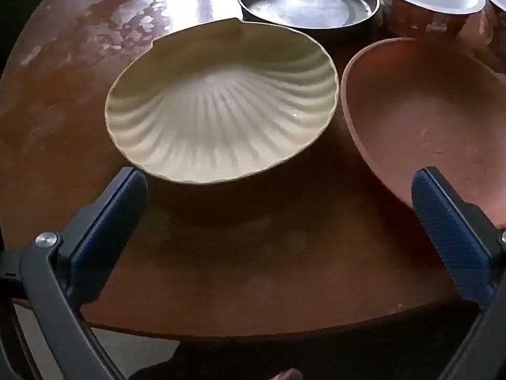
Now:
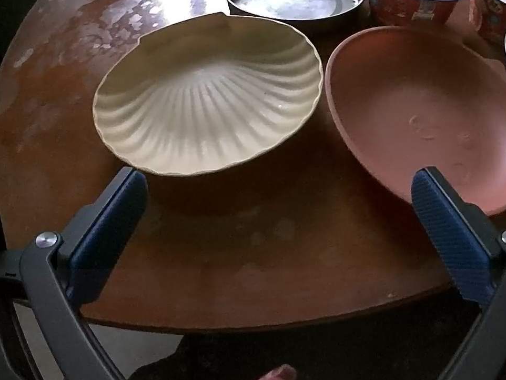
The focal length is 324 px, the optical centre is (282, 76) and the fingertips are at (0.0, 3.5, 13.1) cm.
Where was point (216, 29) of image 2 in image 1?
[230, 34]
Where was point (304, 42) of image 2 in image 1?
[319, 51]
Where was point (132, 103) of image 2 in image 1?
[144, 108]
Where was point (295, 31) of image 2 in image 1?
[310, 40]
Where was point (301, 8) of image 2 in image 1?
[314, 16]
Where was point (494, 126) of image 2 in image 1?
[503, 140]
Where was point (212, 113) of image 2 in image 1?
[226, 120]
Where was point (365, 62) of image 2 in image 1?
[380, 73]
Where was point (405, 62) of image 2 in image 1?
[417, 74]
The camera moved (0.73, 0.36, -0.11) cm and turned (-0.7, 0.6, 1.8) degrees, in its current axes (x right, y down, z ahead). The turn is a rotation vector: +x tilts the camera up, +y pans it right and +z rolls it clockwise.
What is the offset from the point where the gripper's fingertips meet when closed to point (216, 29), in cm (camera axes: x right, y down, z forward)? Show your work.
Same point in image 1: (230, 34)
Lens distortion: small
With the camera's turn undone = (230, 34) rotated by (0.7, -0.6, -1.8) degrees = (225, 32)
Parallax in x = 225 - 216 = 9 px, too small to triangulate
Estimated depth ≈ 25.5 cm
Right of the camera = (x - centre x) * depth / focal length = (216 - 282) * 25.5 / 324 = -5.2 cm
Down from the camera = (y - centre y) * depth / focal length = (29 - 76) * 25.5 / 324 = -3.7 cm
From the fingertips = (right, down, depth) - fingertips = (-5.2, -3.7, 25.5) - (0.0, 3.5, 13.1) = (-5.2, -7.2, 12.4) cm
If I closed now, would that point be between the fingertips? no
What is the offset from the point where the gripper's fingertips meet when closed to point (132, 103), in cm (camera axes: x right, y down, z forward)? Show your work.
Same point in image 1: (144, 108)
Lens distortion: too large to triangulate
Estimated depth ≈ 20.9 cm
Right of the camera ≈ -10.5 cm
Down from the camera ≈ 1.9 cm
From the fingertips = (right, down, depth) - fingertips = (-10.5, 1.9, 20.9) - (0.0, 3.5, 13.1) = (-10.5, -1.6, 7.8) cm
If I closed now, would that point be between the fingertips? no
